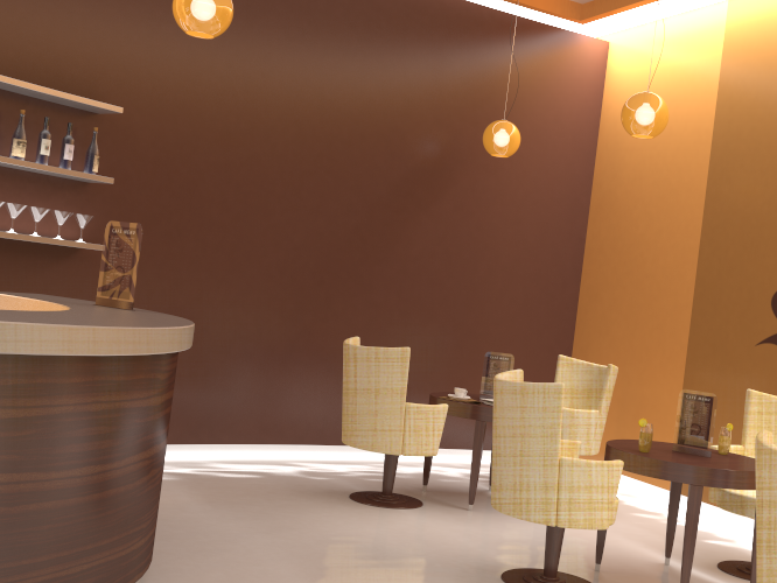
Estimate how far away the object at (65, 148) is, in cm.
632.2
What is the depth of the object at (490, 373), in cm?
714.6
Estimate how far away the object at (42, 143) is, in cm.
619.2
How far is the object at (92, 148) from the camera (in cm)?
646.5
